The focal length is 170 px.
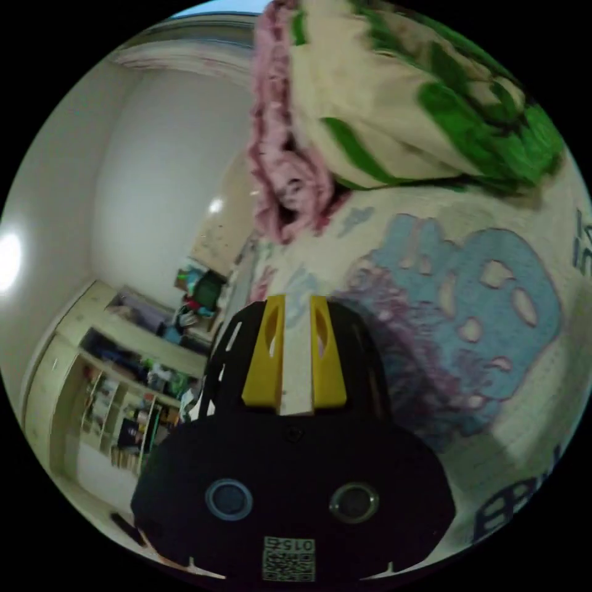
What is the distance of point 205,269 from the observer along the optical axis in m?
3.401

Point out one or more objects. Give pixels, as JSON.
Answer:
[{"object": "pink garment", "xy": [280, 179]}, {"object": "printed bedsheet", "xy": [468, 308]}]
